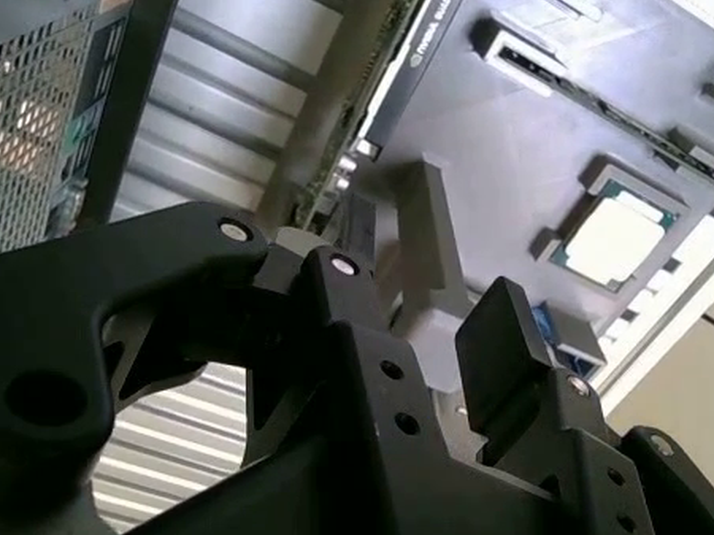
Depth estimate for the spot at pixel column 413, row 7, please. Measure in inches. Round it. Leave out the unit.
8
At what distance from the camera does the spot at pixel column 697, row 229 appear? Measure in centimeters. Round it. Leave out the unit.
34
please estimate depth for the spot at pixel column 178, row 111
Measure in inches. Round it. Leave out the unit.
12
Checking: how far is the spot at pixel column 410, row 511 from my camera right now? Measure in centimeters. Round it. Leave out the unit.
6
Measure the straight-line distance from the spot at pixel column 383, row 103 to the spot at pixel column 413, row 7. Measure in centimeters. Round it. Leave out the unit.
3
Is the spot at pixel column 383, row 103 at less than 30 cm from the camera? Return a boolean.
true
